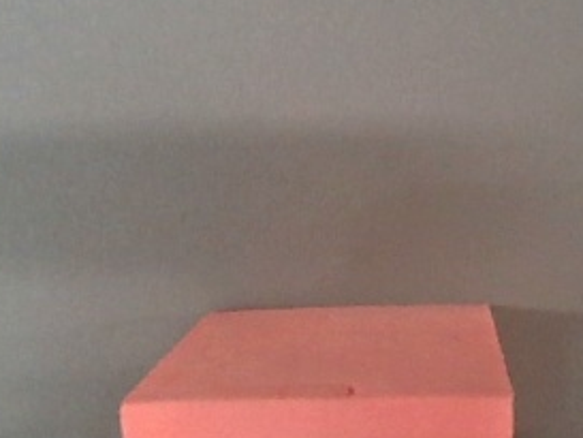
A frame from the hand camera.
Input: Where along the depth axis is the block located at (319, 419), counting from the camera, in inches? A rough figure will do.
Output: 5
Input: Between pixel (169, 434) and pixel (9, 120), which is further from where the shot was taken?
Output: pixel (9, 120)
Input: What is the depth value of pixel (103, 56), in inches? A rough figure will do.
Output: 7
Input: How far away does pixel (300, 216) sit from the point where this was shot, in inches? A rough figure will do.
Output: 7
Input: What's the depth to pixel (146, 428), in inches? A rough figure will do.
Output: 5
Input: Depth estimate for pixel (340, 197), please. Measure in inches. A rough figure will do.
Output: 7
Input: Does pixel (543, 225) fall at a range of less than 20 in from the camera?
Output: Yep.
